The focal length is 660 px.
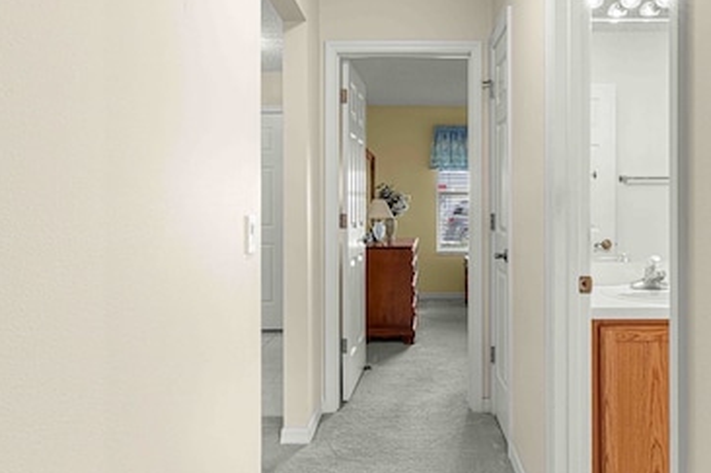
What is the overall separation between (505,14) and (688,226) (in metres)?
2.13

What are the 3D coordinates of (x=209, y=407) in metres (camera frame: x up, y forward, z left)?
(-0.43, 1.74, 0.36)

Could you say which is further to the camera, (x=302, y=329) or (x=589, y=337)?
(x=302, y=329)

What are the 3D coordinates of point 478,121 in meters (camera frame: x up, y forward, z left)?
(0.64, 3.60, -0.69)

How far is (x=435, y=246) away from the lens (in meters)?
7.82

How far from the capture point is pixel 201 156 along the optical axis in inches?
64.3

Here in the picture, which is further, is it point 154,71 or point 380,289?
point 380,289

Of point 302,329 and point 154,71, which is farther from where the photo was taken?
point 302,329

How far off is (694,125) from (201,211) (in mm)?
1113

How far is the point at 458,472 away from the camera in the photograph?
9.60ft

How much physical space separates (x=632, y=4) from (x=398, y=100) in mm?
4918

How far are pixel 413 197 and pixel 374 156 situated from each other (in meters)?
0.67

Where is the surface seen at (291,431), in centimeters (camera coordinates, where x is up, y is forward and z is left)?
(-94, 333, 30)

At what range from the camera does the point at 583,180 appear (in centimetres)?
206

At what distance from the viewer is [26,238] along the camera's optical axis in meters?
0.91

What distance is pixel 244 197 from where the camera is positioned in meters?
2.05

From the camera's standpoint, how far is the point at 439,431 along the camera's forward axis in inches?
136

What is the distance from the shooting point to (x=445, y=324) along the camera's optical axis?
6.43m

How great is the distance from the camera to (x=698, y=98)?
3.40 ft

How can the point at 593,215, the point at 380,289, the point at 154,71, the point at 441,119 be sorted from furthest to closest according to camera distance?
the point at 441,119 → the point at 380,289 → the point at 593,215 → the point at 154,71

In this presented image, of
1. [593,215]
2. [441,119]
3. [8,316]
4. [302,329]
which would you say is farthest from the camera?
[441,119]

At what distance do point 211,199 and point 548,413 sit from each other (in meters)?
1.31

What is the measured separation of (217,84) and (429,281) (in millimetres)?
6266
